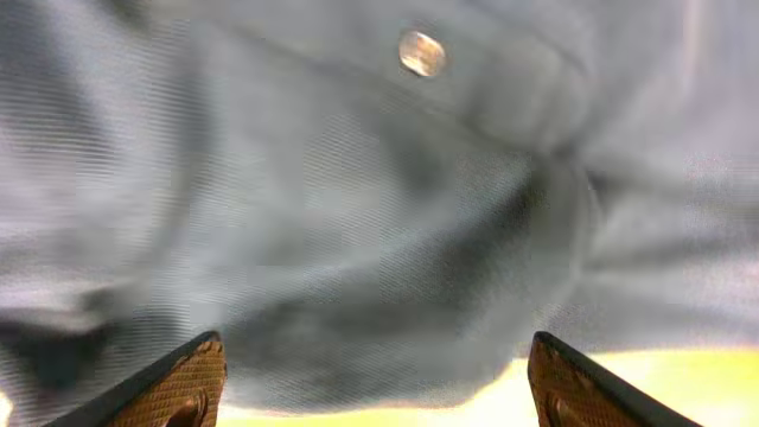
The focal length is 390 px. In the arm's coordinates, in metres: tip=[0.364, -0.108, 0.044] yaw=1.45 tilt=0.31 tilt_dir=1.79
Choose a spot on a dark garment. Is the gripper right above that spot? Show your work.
Dark garment: pixel (320, 203)
Spot straight below the gripper: (335, 253)
Gap right in the picture ~ -0.005 m
Gap up in the picture ~ 0.021 m
Picture right, in the arm's axes = (cos(yaw), sin(yaw)) = (cos(1.45), sin(1.45)) = (0.121, 0.993)
Picture up, in the arm's axes = (-sin(yaw), cos(yaw)) = (-0.993, 0.121)
Move = gap right * picture right + gap up * picture up = -0.005 * (0.121, 0.993) + 0.021 * (-0.993, 0.121) = (-0.021, -0.002) m
Goal = tip + move = (0.364, -0.108) + (-0.021, -0.002) = (0.343, -0.110) m
Length of the move = sqrt((-0.021)**2 + (-0.002)**2) = 0.021 m
Lined up (within 0.02 m)? 0.021 >= 0.02, so no
